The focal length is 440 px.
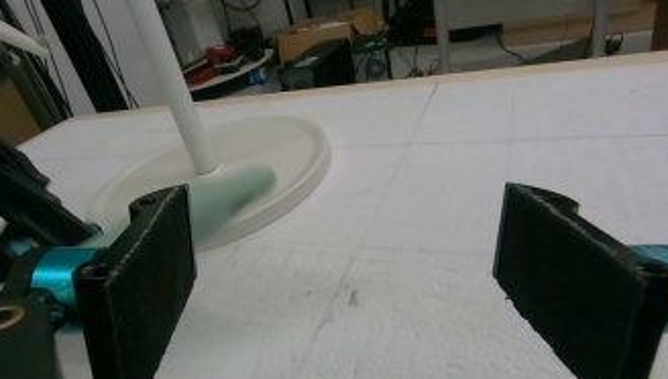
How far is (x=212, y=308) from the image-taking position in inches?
9.30

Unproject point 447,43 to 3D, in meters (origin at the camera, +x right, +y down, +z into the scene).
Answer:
(0.470, -0.611, 1.904)

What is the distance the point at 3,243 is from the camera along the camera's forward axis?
6.70 inches

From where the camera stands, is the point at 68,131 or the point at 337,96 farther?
the point at 68,131

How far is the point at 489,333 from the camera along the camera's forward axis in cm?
18.9

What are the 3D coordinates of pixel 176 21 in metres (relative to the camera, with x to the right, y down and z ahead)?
(-1.015, -1.081, 2.779)

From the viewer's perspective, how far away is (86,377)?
0.21 metres

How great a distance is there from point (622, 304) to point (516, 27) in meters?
2.71

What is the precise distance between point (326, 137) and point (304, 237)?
124mm

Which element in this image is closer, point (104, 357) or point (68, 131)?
point (104, 357)

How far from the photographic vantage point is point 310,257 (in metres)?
0.26

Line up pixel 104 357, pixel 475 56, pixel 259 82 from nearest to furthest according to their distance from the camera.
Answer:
1. pixel 104 357
2. pixel 475 56
3. pixel 259 82

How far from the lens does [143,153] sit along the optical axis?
47.3cm

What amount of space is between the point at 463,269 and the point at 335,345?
0.07 metres

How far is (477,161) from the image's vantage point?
0.31 metres

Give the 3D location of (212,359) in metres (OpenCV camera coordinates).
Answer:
(-0.058, 0.081, 0.206)

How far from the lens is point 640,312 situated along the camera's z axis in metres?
0.07

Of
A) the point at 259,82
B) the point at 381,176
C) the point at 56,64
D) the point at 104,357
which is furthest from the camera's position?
the point at 259,82

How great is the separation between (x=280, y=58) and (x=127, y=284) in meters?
2.88

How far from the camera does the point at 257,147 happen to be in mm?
383

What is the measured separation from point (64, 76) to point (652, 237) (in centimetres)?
157.9

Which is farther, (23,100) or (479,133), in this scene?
(23,100)

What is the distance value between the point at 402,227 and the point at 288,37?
2.48m
